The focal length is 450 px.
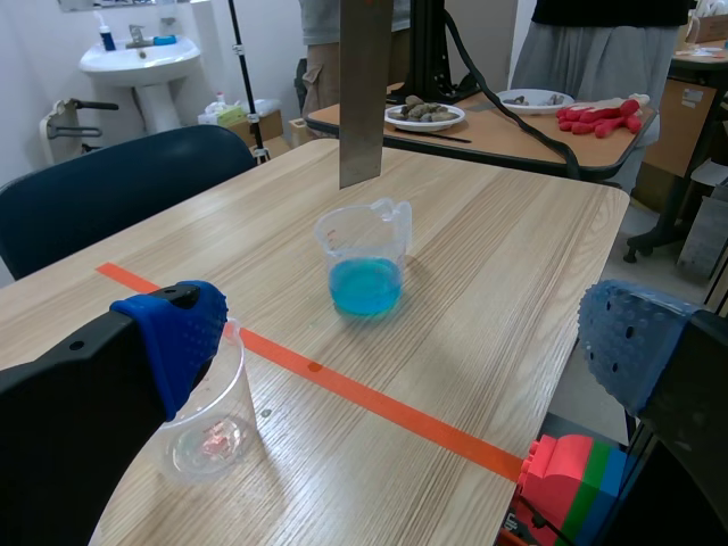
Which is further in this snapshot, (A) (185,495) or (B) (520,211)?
(B) (520,211)

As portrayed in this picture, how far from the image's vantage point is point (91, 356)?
0.072 m

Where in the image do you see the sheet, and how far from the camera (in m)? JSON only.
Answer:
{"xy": [366, 90], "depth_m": 0.330}

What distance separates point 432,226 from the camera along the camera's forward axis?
599 mm

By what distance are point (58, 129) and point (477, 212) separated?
2.053m

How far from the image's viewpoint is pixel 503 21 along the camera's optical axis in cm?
271.5

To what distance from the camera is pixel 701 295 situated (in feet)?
5.183

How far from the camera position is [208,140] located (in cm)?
81.0

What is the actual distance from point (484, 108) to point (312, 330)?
80.3 centimetres

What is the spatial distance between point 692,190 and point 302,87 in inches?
76.85

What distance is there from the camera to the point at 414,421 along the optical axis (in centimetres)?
34.8

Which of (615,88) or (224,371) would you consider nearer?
(224,371)

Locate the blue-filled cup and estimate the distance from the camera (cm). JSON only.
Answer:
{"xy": [366, 257], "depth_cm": 41.7}

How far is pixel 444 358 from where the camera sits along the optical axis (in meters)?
0.401

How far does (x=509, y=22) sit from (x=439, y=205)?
8.752 ft

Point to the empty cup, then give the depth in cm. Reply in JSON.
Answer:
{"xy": [216, 421], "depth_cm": 28.3}

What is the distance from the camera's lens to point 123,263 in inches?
22.27

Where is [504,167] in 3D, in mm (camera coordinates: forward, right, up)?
(754, 232, 194)

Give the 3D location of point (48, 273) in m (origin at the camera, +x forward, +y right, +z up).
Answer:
(0.553, -0.398, 0.011)
